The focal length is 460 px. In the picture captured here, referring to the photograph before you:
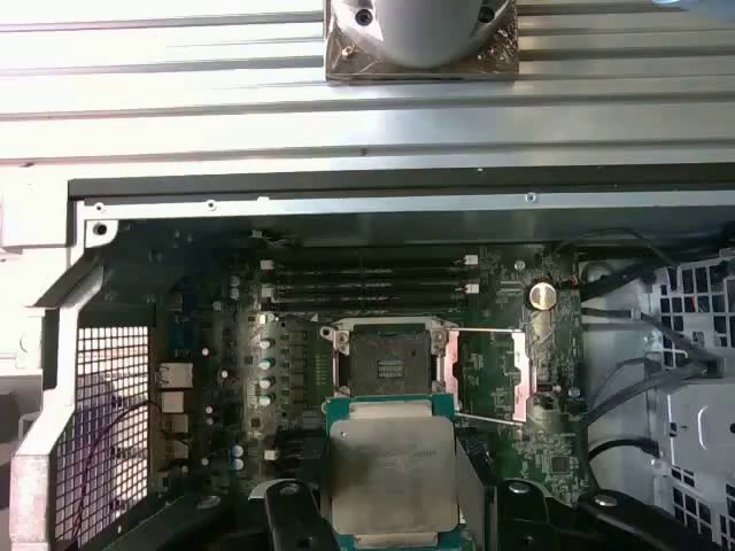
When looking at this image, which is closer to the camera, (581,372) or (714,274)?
(714,274)

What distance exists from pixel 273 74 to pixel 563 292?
294 mm

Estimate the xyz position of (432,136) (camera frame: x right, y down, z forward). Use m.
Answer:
(0.056, -0.119, 0.375)

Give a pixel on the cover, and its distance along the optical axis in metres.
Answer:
(488, 373), 0.336 metres

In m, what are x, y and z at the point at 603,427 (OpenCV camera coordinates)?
(0.181, 0.112, 0.343)

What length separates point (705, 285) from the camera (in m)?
0.294

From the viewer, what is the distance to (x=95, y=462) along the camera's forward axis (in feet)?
0.800

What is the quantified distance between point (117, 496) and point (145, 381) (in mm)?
70

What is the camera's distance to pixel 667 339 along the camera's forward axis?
333 mm

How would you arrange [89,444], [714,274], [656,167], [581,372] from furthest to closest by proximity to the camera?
[581,372], [714,274], [89,444], [656,167]

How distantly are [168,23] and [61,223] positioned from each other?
27.5cm

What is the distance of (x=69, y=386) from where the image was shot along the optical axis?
0.686ft

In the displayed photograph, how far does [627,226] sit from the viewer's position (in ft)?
0.970

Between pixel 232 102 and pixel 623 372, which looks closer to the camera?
pixel 623 372

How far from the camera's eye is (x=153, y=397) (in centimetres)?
30.8

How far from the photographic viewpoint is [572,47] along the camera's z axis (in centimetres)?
37.9

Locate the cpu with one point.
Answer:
[391, 476]

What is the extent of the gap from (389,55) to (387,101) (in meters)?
0.035

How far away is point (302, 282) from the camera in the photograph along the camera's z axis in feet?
1.122
